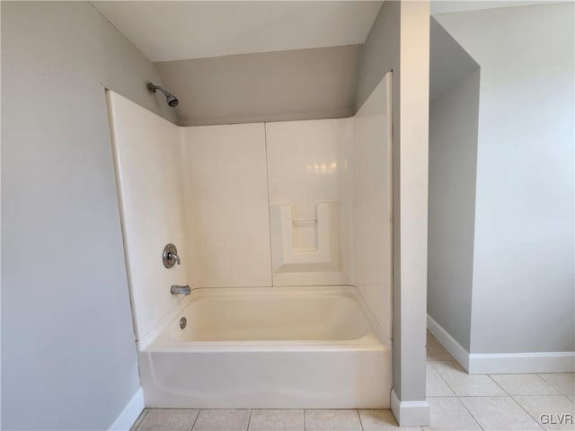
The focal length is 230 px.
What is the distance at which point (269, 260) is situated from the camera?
2.04 meters

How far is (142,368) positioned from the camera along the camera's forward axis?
1.35 meters

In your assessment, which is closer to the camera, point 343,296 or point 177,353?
point 177,353

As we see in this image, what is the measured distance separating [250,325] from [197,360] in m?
0.71

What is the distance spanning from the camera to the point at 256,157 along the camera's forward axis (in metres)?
1.97

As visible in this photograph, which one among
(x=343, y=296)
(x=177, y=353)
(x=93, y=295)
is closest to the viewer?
(x=93, y=295)

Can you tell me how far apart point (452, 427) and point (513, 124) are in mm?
1759

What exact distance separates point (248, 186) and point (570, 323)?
2.46 m

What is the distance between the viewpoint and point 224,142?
197 cm

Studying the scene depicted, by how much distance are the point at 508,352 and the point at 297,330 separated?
147 centimetres

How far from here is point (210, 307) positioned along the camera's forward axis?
6.48ft

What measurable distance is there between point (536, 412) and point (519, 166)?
1.40 meters

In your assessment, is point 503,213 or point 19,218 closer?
point 19,218

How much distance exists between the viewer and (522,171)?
1.44 m

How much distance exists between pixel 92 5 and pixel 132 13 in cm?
17

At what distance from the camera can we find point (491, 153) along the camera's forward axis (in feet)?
4.75

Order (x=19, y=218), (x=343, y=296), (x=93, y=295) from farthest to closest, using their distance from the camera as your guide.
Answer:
(x=343, y=296)
(x=93, y=295)
(x=19, y=218)

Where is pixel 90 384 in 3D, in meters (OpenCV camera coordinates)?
(-0.88, 0.75, 1.03)

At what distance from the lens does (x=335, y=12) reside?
1277 millimetres

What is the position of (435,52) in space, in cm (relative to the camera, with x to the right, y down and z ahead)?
(96, -106, 150)

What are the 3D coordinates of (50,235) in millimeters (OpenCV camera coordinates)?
(-907, 77, 883)

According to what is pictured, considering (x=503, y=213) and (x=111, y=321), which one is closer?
(x=111, y=321)

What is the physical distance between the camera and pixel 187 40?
146 centimetres
